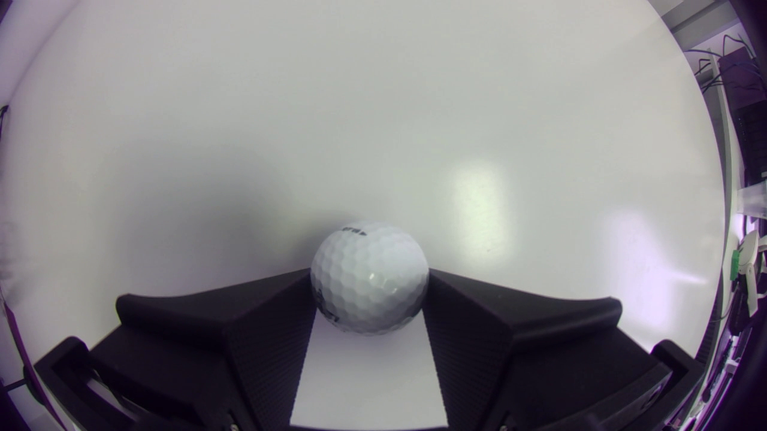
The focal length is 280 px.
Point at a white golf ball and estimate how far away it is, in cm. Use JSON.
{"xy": [369, 276], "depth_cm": 11.0}
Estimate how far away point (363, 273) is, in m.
0.110
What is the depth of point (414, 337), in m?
0.125
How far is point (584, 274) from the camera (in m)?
0.128
